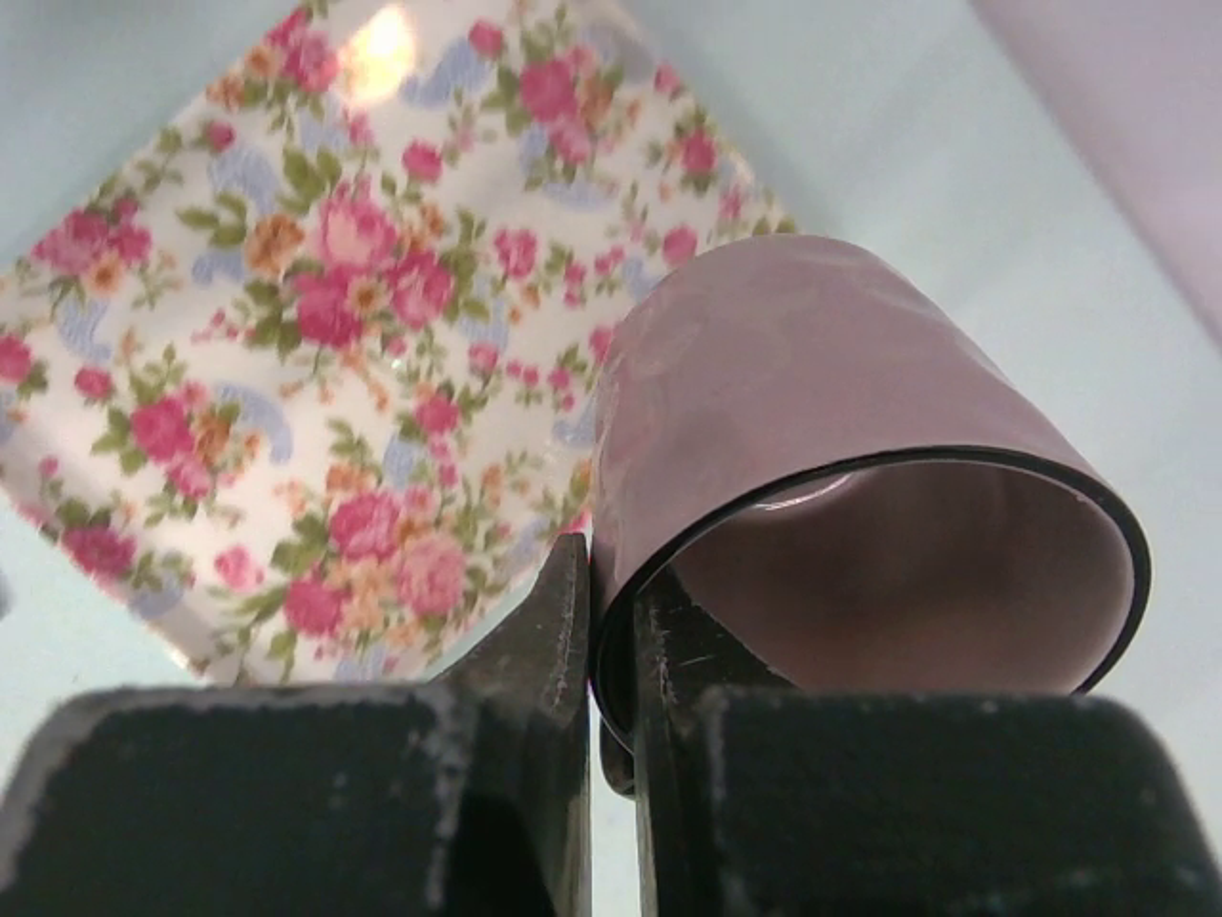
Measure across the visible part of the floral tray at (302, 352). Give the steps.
True size ≈ 30.1 cm
Edges: (100, 582), (667, 68)
Size in pixels = √((667 - 100)² + (582 - 68)²) = 765 px
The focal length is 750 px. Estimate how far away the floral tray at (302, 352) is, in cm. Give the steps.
Distance = focal length × true size / size in pixels = 750 × 30.1 / 765 = 29.5 cm
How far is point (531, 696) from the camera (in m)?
0.073
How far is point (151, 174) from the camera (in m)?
0.275
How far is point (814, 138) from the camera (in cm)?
31.0
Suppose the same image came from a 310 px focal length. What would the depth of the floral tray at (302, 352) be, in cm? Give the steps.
Distance = focal length × true size / size in pixels = 310 × 30.1 / 765 = 12.2 cm
